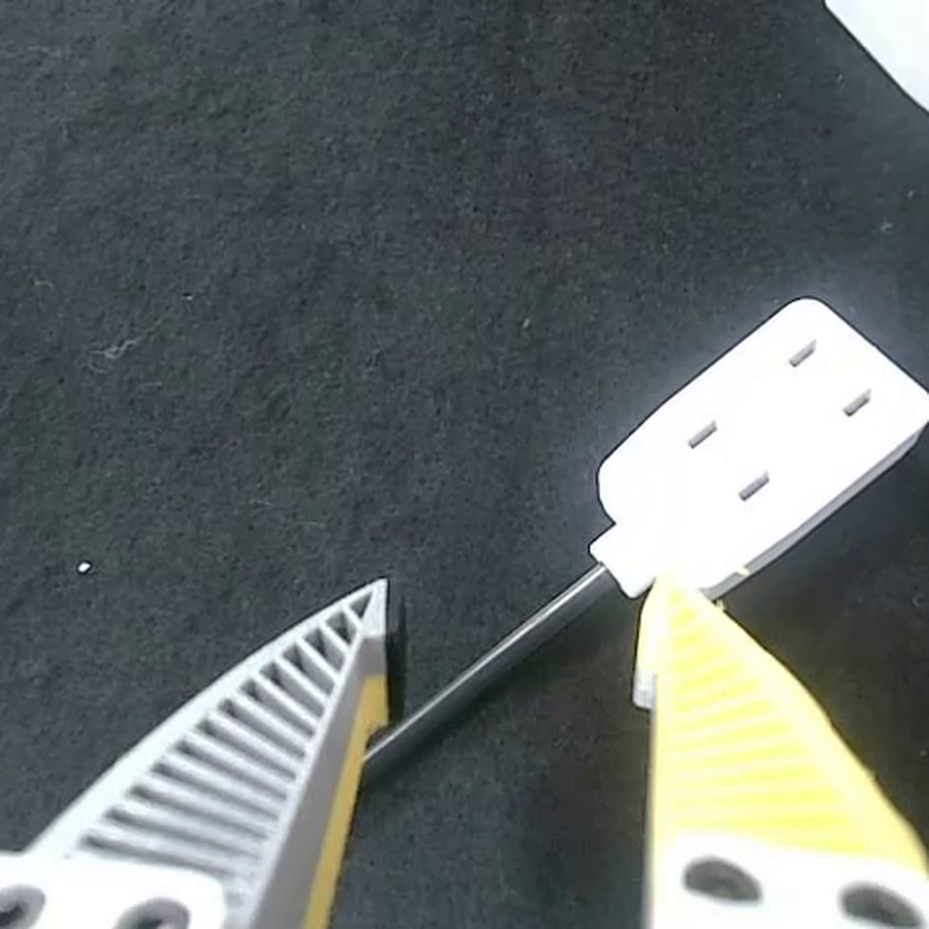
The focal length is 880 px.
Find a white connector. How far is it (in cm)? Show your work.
Position in the image: (776, 437)
Endpoints: (608, 570), (879, 353)
Span in pixels = sqrt((879 - 608)**2 + (570 - 353)**2) = 347 px
True span ~ 5.6 cm
Distance from the camera = focal length * true span / span in pixels = 880 * 5.6 / 347 = 14.2 cm
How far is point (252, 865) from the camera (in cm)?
8.0
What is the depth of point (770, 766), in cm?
9.5
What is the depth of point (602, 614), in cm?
15.9
